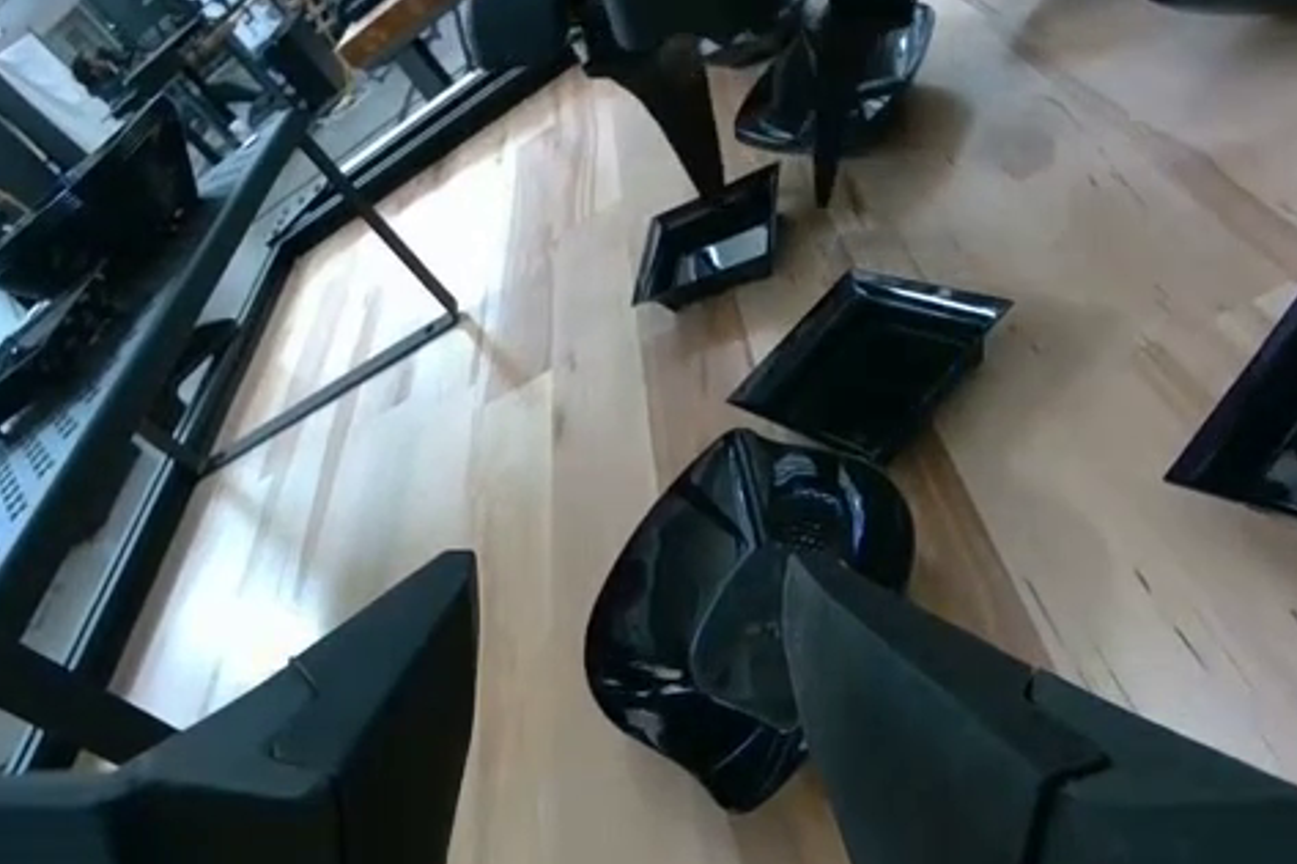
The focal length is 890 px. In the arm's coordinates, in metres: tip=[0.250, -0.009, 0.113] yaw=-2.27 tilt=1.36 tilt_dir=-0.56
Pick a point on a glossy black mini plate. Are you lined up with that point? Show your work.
Glossy black mini plate: at (854, 379)
Spot straight below the gripper: below the picture
Error right in the picture: about 0.032 m
Error up in the picture: about 0.159 m
Picture right, in the arm's axes = (cos(yaw), sin(yaw)) = (cos(-2.27), sin(-2.27)) = (-0.644, -0.765)
Picture up, in the arm's axes = (-sin(yaw), cos(yaw)) = (0.765, -0.644)
Move = error right * picture right + error up * picture up = 0.032 * (-0.644, -0.765) + 0.159 * (0.765, -0.644) = (0.101, -0.127) m
Target = tip + move = (0.250, -0.009) + (0.101, -0.127) = (0.351, -0.136) m
Length of the move = sqrt(0.101^2 + (-0.127)^2) = 0.162 m
Lined up (within 0.02 m)? 0.162 >= 0.02, so no
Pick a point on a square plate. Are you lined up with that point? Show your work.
Square plate: at (714, 234)
Spot straight below the gripper: below the picture
Error right in the picture: about 0.010 m
Error up in the picture: about 0.279 m
Picture right, in the arm's axes = (cos(yaw), sin(yaw)) = (cos(-2.27), sin(-2.27)) = (-0.644, -0.765)
Picture up, in the arm's axes = (-sin(yaw), cos(yaw)) = (0.765, -0.644)
Move = error right * picture right + error up * picture up = 0.010 * (-0.644, -0.765) + 0.279 * (0.765, -0.644) = (0.207, -0.187) m
Target = tip + move = (0.250, -0.009) + (0.207, -0.187) = (0.457, -0.196) m
Length of the move = sqrt(0.207^2 + (-0.187)^2) = 0.279 m
Lined up (within 0.02 m)? 0.279 >= 0.02, so no
